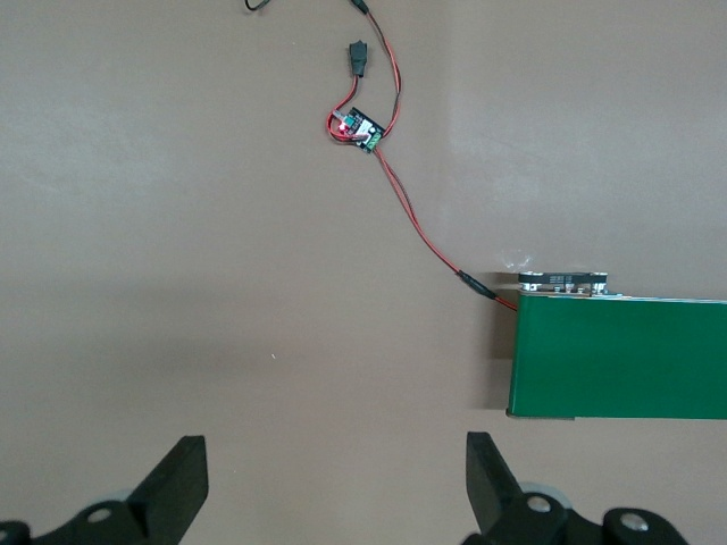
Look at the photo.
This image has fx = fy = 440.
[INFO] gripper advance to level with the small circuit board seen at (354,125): 0.39m
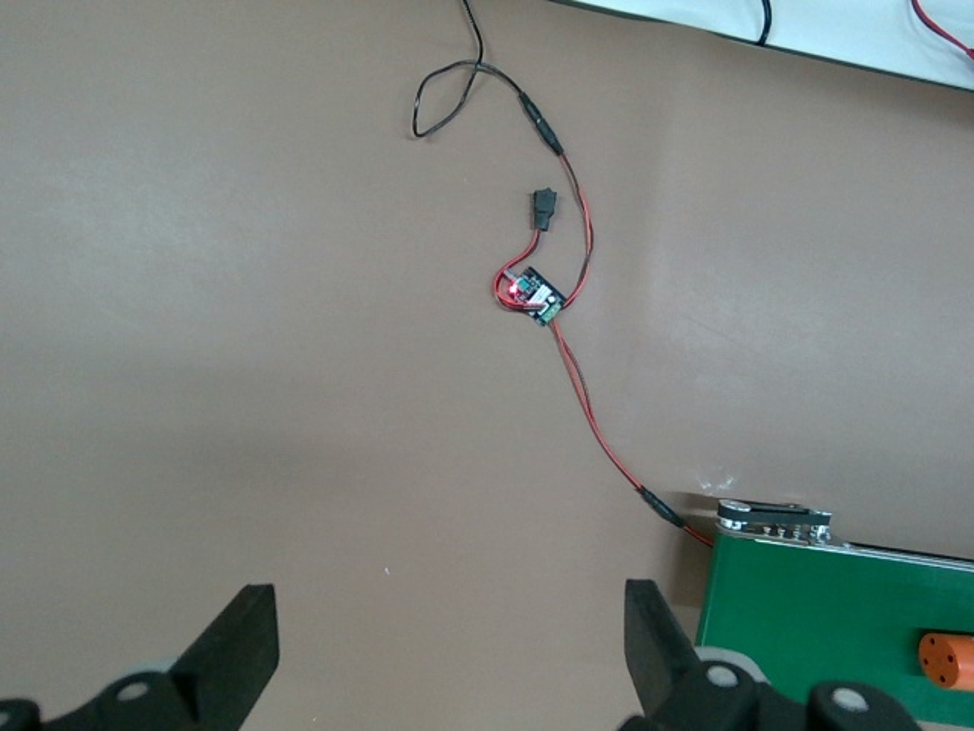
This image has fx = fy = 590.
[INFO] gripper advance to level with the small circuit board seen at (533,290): 0.41m
